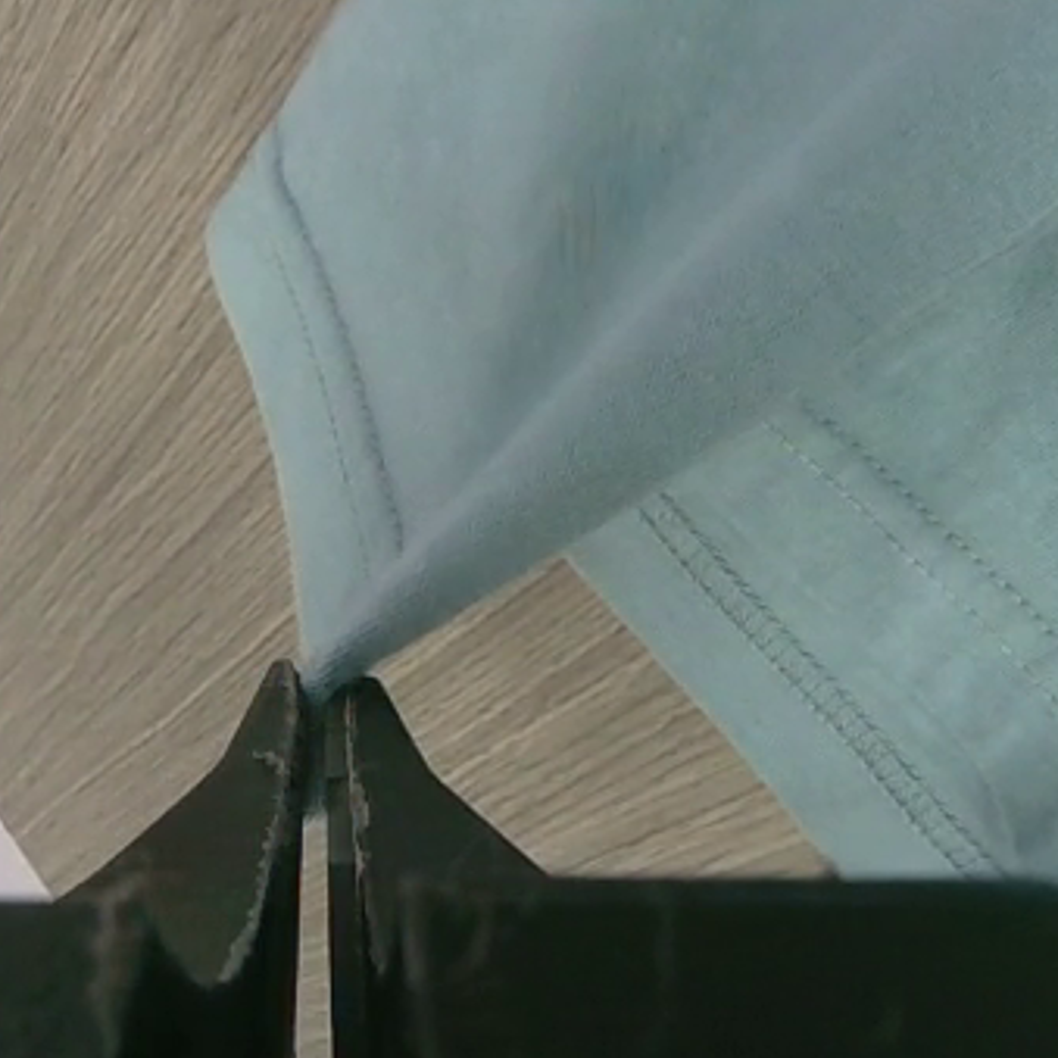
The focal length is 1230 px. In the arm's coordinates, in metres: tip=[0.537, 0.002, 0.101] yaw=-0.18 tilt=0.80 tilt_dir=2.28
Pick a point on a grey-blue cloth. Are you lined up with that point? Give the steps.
Grey-blue cloth: pixel (794, 204)
Spot straight below the gripper: (616, 506)
Offset right in the image: about 0.024 m
Offset up in the image: about 0.052 m
Image right, in the arm's axes = (cos(yaw), sin(yaw)) = (cos(-0.18), sin(-0.18)) = (0.984, -0.179)
Image up, in the arm's axes = (-sin(yaw), cos(yaw)) = (0.179, 0.984)
Move = offset right * image right + offset up * image up = 0.024 * (0.984, -0.179) + 0.052 * (0.179, 0.984) = (0.033, 0.047) m
New position = tip + move = (0.537, 0.002) + (0.033, 0.047) = (0.570, 0.049) m
Distance to move = sqrt(0.033^2 + 0.047^2) = 0.057 m
Lined up (within 0.02 m)? 0.057 >= 0.02, so no
